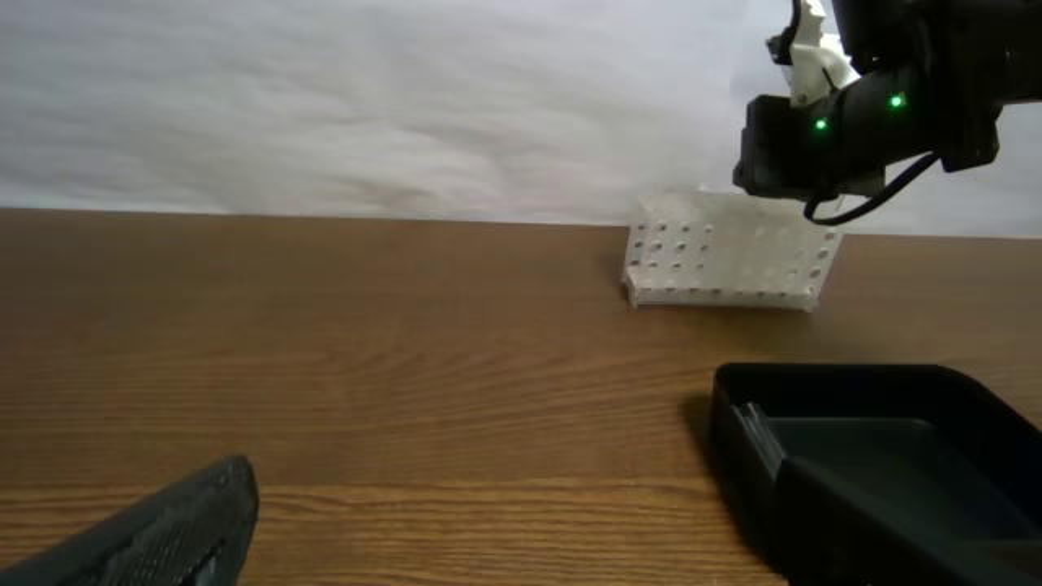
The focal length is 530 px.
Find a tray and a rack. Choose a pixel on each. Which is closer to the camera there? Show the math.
Tray: at (741, 432), depth ≈ 30.5 cm
Rack: at (725, 259), depth ≈ 47.3 cm
Depths: 30.5 < 47.3
Closer to the camera: tray
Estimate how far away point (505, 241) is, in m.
0.589
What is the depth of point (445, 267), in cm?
53.1
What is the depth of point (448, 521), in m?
0.282
